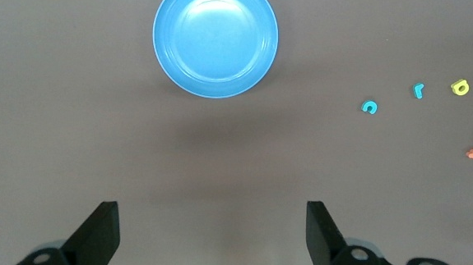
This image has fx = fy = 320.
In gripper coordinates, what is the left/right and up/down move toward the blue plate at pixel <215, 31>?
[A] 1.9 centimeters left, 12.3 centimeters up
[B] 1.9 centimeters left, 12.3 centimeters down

A

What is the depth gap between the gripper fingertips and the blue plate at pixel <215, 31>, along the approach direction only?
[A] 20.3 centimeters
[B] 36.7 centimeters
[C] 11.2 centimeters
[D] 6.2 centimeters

B

